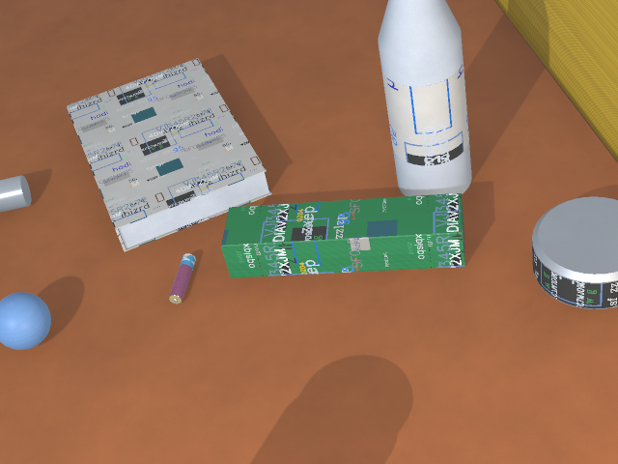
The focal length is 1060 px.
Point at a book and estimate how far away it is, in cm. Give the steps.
Position in the image: (166, 154)
Edges: (95, 178), (236, 123)
Size in the image = √((236 - 95)² + (178 - 123)²) = 151 px
Real size ≈ 12.9 cm
Distance from the camera = focal length × real size / size in the image = 1060 × 12.9 / 151 = 90.6 cm
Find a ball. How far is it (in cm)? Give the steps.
Position in the image: (23, 321)
Edges: (25, 293), (25, 349)
Size in the image = 349 - 293 = 56 px
Real size ≈ 4.1 cm
Distance from the camera = focal length × real size / size in the image = 1060 × 4.1 / 56 = 77.6 cm
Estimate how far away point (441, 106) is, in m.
0.775
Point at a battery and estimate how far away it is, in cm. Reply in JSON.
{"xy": [182, 278], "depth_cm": 81.0}
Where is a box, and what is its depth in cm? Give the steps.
Position in the image: (345, 236)
Edges: (222, 241), (464, 229)
Size in the image = √((464 - 222)² + (241 - 229)²) = 242 px
Real size ≈ 17.9 cm
Distance from the camera = focal length × real size / size in the image = 1060 × 17.9 / 242 = 78.4 cm
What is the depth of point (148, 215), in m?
0.845
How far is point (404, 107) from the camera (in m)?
0.780
